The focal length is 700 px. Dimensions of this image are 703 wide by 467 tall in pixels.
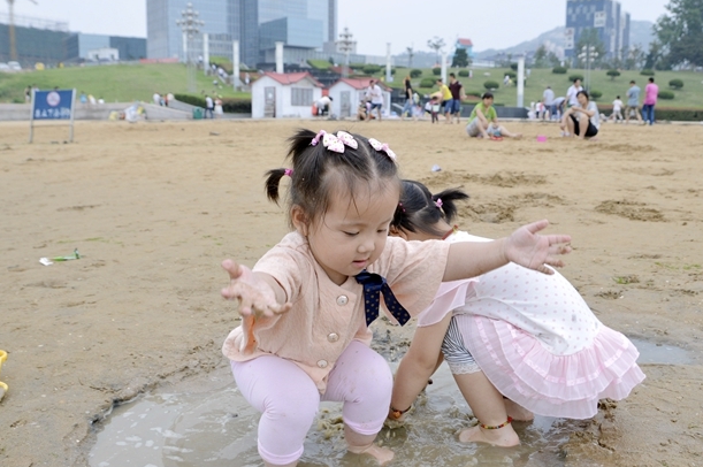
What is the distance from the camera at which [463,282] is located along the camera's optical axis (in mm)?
2564

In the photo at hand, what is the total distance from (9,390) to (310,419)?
1.32m

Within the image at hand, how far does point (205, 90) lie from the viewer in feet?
173

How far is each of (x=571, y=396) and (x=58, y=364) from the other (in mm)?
2150

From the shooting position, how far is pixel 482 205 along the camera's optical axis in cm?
683

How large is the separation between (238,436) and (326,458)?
363mm

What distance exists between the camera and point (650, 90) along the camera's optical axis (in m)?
21.7

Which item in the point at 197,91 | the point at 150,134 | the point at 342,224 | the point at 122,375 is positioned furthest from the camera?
the point at 197,91

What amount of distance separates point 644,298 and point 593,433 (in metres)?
1.75

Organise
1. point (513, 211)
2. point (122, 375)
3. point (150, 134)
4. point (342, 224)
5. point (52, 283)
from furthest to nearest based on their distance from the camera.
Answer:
point (150, 134)
point (513, 211)
point (52, 283)
point (122, 375)
point (342, 224)

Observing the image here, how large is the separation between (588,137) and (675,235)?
9076mm

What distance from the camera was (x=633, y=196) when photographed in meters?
7.47

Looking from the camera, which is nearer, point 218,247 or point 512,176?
point 218,247

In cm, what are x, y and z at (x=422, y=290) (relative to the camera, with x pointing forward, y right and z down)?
(236, 24, 19)

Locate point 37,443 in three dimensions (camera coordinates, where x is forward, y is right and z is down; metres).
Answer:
(2.42, -1.07, 0.72)

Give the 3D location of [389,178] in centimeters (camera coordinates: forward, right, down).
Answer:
(212, 11, -16)

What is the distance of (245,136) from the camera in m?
17.2

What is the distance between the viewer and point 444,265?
2341 millimetres

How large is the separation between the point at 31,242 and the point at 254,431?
3670 millimetres

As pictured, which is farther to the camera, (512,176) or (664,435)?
(512,176)

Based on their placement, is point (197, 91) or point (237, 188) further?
point (197, 91)

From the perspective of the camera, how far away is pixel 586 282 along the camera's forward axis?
14.2ft

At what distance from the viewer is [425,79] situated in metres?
52.3
